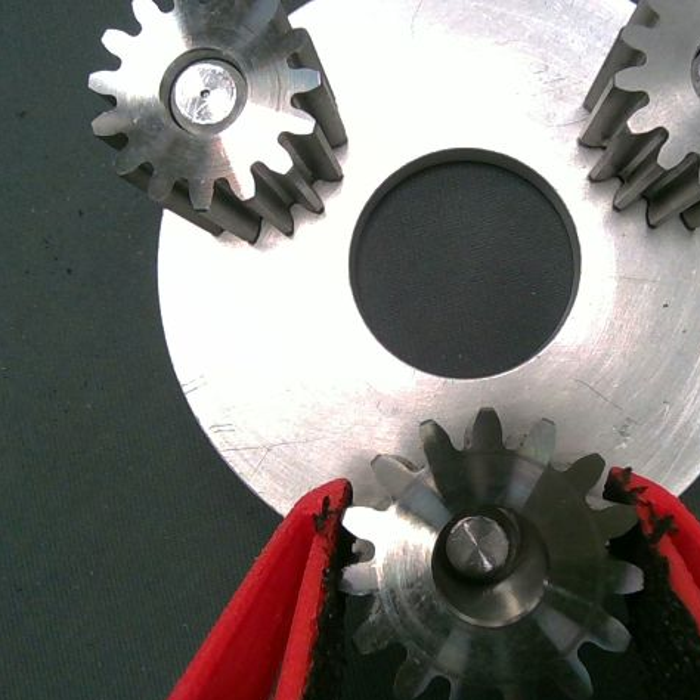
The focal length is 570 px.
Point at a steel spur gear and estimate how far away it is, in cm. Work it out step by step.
Pixel: (491, 575)
Opposite edges: (371, 558), (612, 558)
Span in pixels = 612 - 371 = 241 px
Actual span ≈ 3.4 cm
Depth = focal length * actual span / span in pixels = 570 * 3.4 / 241 = 8.0 cm
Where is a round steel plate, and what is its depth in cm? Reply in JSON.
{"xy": [646, 377], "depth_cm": 12.6}
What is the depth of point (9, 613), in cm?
13.1
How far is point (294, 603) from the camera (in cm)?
7.7
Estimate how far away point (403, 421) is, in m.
0.13
